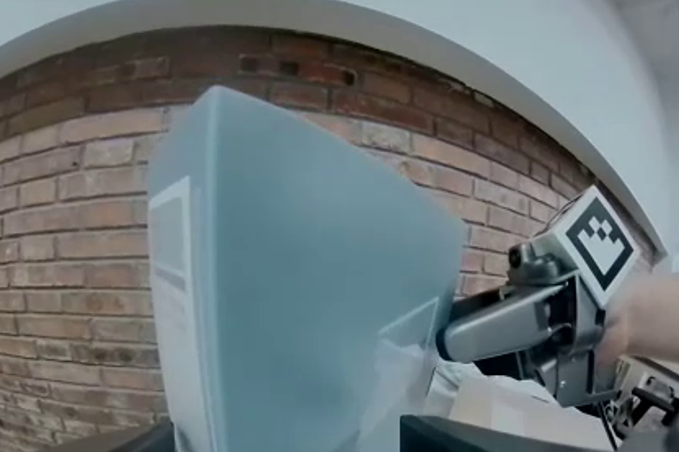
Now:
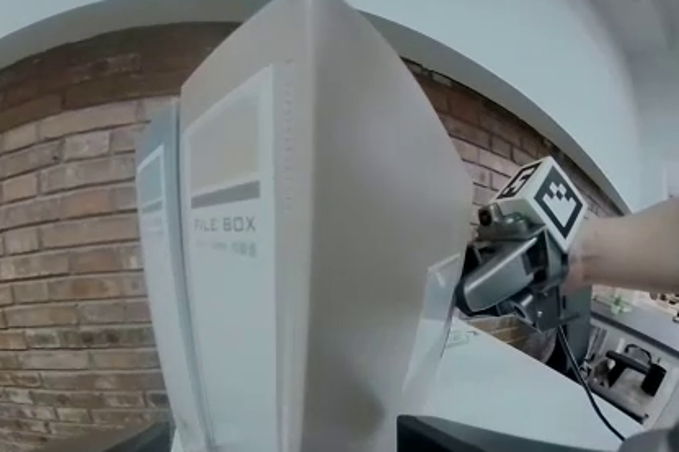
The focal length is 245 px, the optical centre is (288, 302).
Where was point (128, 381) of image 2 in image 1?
[139, 401]
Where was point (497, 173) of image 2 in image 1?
[536, 201]
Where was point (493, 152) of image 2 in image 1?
[532, 178]
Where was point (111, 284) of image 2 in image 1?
[127, 302]
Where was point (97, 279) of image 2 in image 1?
[112, 295]
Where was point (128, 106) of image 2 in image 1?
[153, 113]
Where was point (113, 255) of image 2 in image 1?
[131, 271]
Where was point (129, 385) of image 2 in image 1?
[140, 406]
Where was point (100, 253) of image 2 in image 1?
[117, 268]
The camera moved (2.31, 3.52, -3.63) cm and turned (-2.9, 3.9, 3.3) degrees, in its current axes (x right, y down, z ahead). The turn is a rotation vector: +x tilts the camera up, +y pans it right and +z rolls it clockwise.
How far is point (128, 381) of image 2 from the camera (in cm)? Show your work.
Same point in image 1: (139, 401)
Lens distortion: too large to triangulate
Depth ≈ 53.1 cm
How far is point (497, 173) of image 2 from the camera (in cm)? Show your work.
Same point in image 1: (536, 201)
Lens distortion: too large to triangulate
Depth ≈ 57.8 cm
